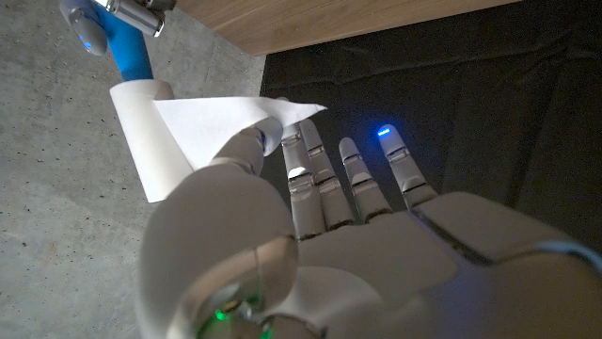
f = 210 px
Question: what depth is the spot at pixel (105, 236) at
Use a full sentence.
Answer: The spot at pixel (105, 236) lies at roughly 632 millimetres from the camera.

Question: How far into the scene is the spot at pixel (403, 204), counting from the camera? Use a full sentence.
Answer: As far as I can tell, the spot at pixel (403, 204) is 376 millimetres from the camera.

Question: What's the distance to the spot at pixel (80, 169) from the camera position? Use a full sentence.
Answer: As far as I can tell, the spot at pixel (80, 169) is 562 millimetres from the camera.

Question: Could you estimate how far the spot at pixel (466, 86) is from the camera? Use a full sentence.
Answer: As far as I can tell, the spot at pixel (466, 86) is 333 millimetres from the camera.

Question: Is the distance from the camera to the spot at pixel (485, 116) greater than the distance to the spot at pixel (311, 19)? Yes or no?
Answer: No

Question: How far back from the lens is the spot at pixel (312, 86)? Use a full sentence.
Answer: The depth at the spot at pixel (312, 86) is 599 millimetres.

Question: how far is it the spot at pixel (403, 204) to the spot at pixel (311, 19)
Use a full sentence.
Answer: The distance of the spot at pixel (403, 204) from the spot at pixel (311, 19) is about 440 millimetres.

